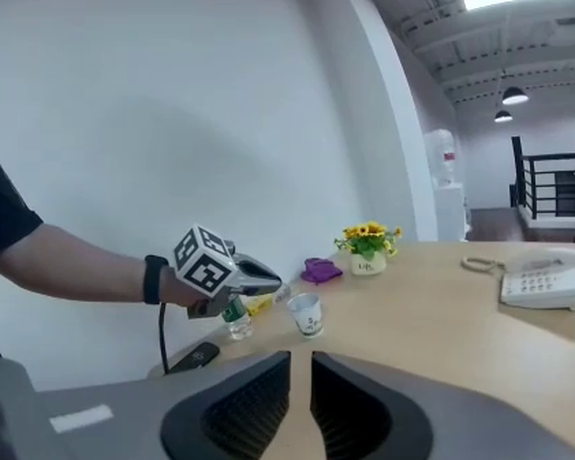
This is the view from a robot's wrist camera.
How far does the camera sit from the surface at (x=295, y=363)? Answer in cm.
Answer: 36.6 centimeters
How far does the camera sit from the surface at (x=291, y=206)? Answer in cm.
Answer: 81.6 centimeters
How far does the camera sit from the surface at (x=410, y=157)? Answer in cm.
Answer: 105.2 centimeters
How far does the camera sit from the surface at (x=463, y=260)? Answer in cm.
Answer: 49.8 centimeters
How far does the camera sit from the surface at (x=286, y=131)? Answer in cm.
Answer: 82.1 centimeters
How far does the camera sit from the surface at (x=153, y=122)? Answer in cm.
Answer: 52.2 centimeters
